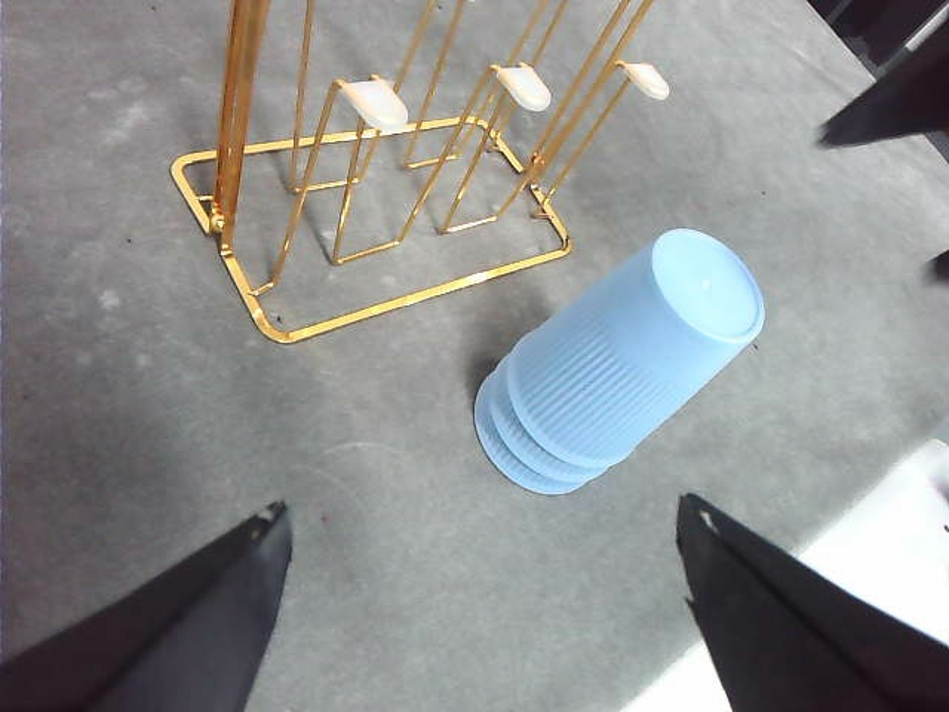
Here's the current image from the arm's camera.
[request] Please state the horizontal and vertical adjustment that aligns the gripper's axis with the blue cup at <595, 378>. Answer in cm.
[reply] 4.8 right, then 4.3 down
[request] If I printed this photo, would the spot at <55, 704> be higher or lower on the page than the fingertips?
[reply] lower
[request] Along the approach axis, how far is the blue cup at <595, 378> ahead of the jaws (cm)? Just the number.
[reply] 17.2
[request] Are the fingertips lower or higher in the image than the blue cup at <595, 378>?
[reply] lower
